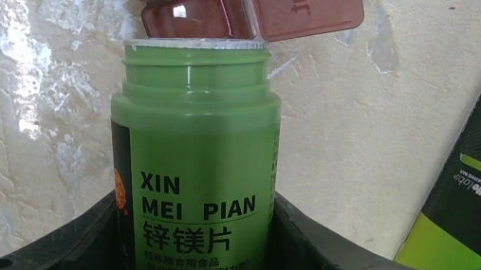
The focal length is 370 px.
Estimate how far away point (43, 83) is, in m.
0.158
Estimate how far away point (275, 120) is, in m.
0.098
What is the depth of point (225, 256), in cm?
9.8
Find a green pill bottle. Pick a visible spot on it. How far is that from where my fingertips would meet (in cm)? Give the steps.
Where the fingertips would meet: pixel (195, 194), depth ≈ 14.9 cm
Green pill bottle: pixel (196, 110), depth ≈ 8.7 cm
Forward = object depth - fingertip depth = 8.7 - 14.9 = -6.2 cm
Right of the fingertips ≈ 0.1 cm
Down from the fingertips ≈ -2.7 cm
Straight-line distance = √(forward² + right² + down²) = √((-6.2)² + 0.1² + (-2.7)²) = 6.8 cm
